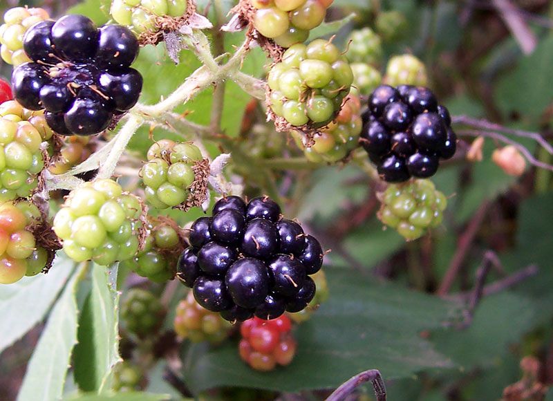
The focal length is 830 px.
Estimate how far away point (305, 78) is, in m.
0.13
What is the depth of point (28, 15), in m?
0.14
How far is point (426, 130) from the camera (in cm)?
15.1
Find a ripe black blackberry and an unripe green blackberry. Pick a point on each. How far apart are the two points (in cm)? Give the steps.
Ripe black blackberry: at (250, 261), depth ≈ 12.9 cm
Unripe green blackberry: at (99, 222), depth ≈ 12.3 cm
Difference across the image ≈ 2.3 cm
Depth difference = 12.9 - 12.3 = 0.6 cm
Distance = √(difference across the image² + depth difference²) = √(2.3² + 0.6²) = 2.4 cm
